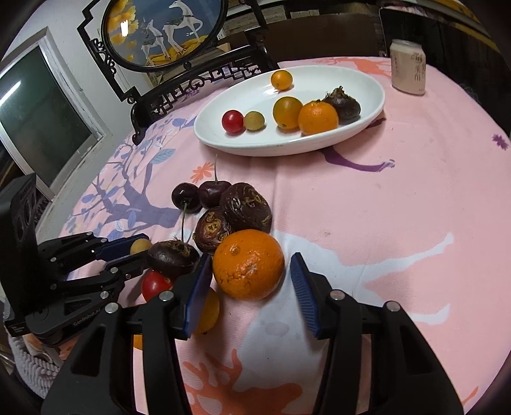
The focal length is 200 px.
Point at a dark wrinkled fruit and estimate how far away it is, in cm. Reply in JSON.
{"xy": [245, 209], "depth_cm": 12.9}
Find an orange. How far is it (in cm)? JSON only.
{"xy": [249, 258], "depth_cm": 10.4}
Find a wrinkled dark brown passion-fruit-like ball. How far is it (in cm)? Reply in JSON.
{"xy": [174, 258], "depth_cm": 12.4}
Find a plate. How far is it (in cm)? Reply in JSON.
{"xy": [313, 81], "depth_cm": 27.1}
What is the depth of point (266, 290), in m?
0.103
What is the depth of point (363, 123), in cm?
13.8
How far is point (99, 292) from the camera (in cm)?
9.6
